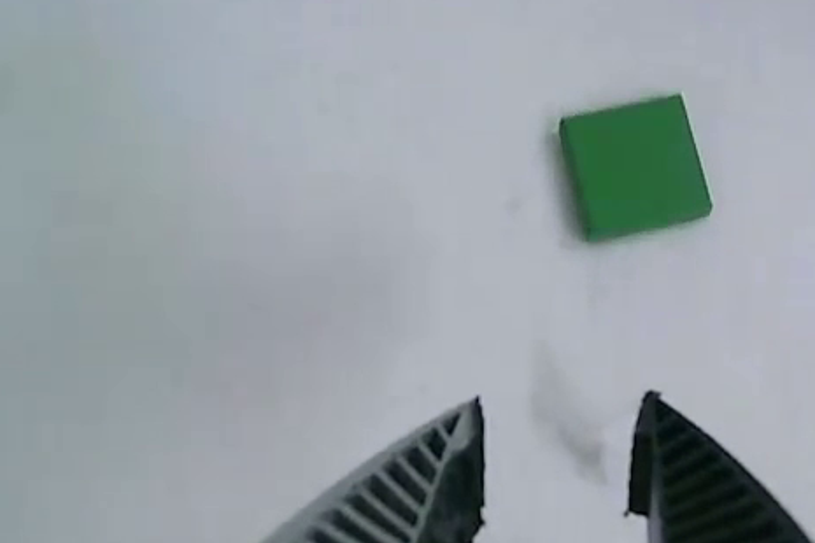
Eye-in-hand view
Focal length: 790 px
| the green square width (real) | 0.037 meters |
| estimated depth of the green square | 0.219 meters |
